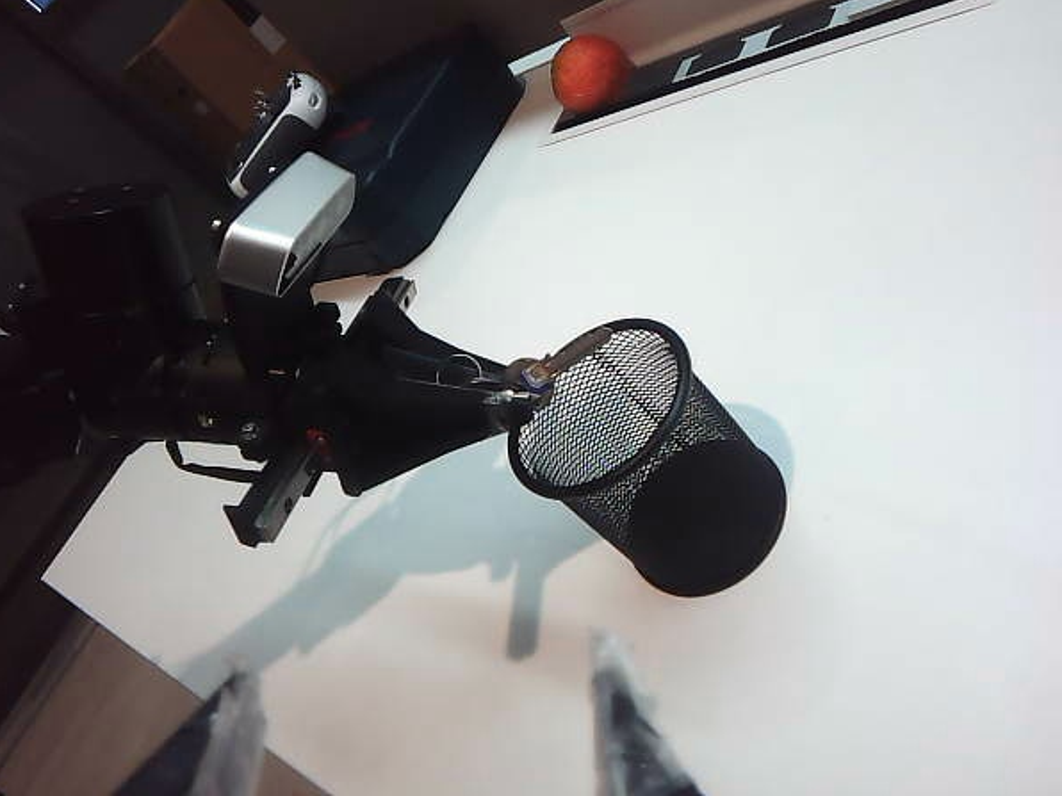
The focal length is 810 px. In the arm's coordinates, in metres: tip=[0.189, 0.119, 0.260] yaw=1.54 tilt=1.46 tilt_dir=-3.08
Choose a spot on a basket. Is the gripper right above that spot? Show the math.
Basket: pixel (672, 476)
Going straight down, the gripper lands: below the picture
Gap right in the picture: about -0.035 m
Gap up in the picture: about 0.176 m
Picture right, in the arm's axes = (cos(yaw), sin(yaw)) = (cos(1.54), sin(1.54)) = (0.031, 1.000)
Picture up, in the arm's axes = (-sin(yaw), cos(yaw)) = (-1.000, 0.031)
Move = gap right * picture right + gap up * picture up = -0.035 * (0.031, 1.000) + 0.176 * (-1.000, 0.031) = (-0.177, -0.030) m
Target = tip + move = (0.189, 0.119) + (-0.177, -0.030) = (0.012, 0.089) m
Length of the move = sqrt((-0.177)^2 + (-0.030)^2) = 0.180 m
Lined up (within 0.02 m)? 0.180 >= 0.02, so no
